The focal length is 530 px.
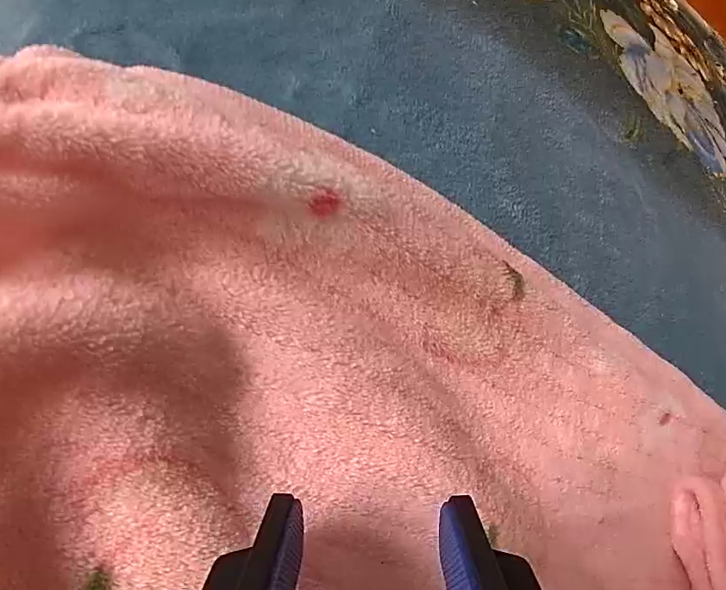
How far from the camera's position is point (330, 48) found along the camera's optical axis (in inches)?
8.98

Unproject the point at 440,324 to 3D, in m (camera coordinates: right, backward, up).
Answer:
(0.025, -0.169, -0.009)

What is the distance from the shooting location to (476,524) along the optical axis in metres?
0.097

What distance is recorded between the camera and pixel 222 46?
20.1 cm

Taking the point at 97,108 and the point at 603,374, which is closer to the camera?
the point at 97,108

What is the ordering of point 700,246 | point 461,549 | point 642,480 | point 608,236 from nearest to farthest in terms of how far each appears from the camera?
point 461,549 → point 642,480 → point 608,236 → point 700,246

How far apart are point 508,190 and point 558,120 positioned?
8.9cm

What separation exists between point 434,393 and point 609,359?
0.097 metres

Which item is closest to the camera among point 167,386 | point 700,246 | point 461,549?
point 461,549

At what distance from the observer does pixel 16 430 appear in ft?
0.305

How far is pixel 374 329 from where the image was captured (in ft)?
0.506

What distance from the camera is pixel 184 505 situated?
0.108 metres

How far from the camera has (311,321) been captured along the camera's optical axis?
0.471 feet

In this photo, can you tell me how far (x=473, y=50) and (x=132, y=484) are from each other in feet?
0.925

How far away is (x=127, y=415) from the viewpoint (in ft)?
0.358

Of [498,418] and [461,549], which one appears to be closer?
[461,549]

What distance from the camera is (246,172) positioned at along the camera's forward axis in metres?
0.127

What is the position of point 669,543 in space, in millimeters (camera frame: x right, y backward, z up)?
(148, -202, -114)

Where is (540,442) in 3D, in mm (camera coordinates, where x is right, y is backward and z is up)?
(66, -183, -53)

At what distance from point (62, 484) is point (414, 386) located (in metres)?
0.101

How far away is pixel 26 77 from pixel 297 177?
2.97 inches

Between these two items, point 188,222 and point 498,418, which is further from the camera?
point 498,418

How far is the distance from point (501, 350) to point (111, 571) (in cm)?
14.2
